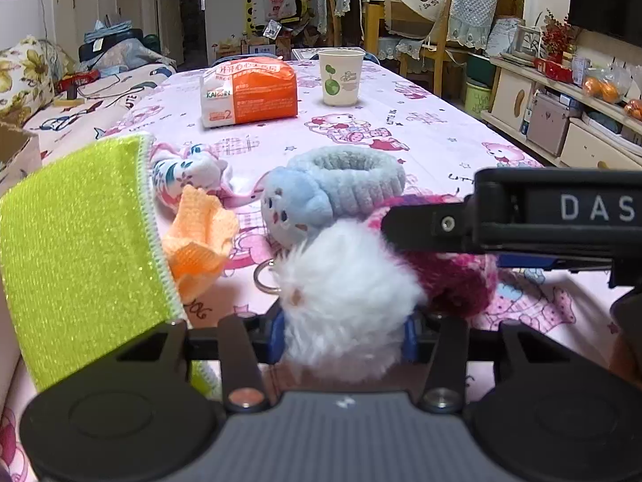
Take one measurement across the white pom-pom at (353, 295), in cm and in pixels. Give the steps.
True span: about 5.3 cm
Endpoints: (286, 357), (396, 257)
Span in pixels = sqrt((396 - 286)^2 + (357 - 257)^2) = 149 px
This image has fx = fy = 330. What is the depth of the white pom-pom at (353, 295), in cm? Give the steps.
Distance = focal length * true span / span in pixels = 330 * 5.3 / 149 = 11.7 cm
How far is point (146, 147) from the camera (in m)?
0.116
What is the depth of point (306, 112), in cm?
39.8
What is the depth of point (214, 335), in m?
0.090
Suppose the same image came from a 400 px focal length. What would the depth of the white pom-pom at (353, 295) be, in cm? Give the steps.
Distance = focal length * true span / span in pixels = 400 * 5.3 / 149 = 14.2 cm
